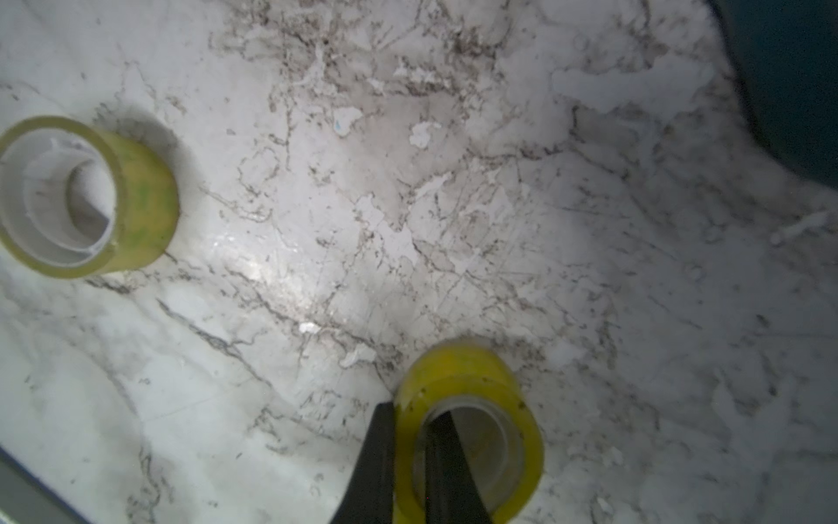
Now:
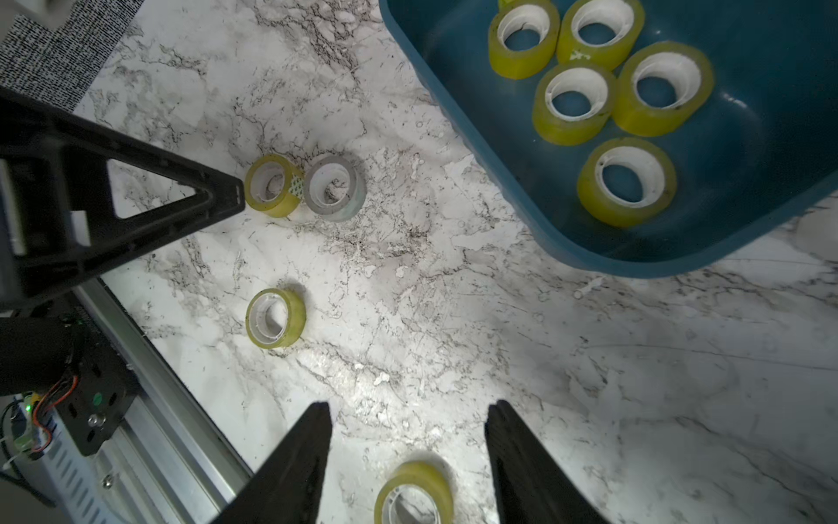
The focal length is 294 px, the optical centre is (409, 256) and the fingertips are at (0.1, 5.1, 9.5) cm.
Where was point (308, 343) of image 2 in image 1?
[188, 267]
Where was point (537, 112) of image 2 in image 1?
out of view
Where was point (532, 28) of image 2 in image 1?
out of view
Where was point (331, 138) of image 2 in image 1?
out of view
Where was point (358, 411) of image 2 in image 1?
[303, 411]
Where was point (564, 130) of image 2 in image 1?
out of view
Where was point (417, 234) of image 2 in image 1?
[472, 48]
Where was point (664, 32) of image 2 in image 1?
out of view
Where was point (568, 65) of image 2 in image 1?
out of view
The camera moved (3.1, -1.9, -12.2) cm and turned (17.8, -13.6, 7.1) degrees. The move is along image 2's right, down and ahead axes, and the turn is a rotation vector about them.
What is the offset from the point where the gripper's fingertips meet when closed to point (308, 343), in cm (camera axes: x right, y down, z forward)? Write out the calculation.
In image 1: (188, 267)
Lens distortion: small, but non-square pixels can throw off triangulation
Depth ≈ 23.0 cm
Right of the camera ≈ -7.9 cm
Down from the camera ≈ 6.3 cm
From the fingertips = (right, down, depth) - fingertips = (-7.9, 6.3, 23.0) - (0.1, 5.1, 9.5) = (-8.0, 1.2, 13.5) cm
Between the fingers? no
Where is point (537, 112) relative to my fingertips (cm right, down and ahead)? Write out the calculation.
In image 1: out of view, so can't triangulate
Depth ≈ 20.0 cm
Right of the camera ≈ 8.7 cm
Down from the camera ≈ -9.1 cm
From the fingertips = (right, down, depth) - fingertips = (8.7, -9.1, 20.0) - (0.1, 5.1, 9.5) = (8.6, -14.2, 10.5) cm
Between the fingers? no
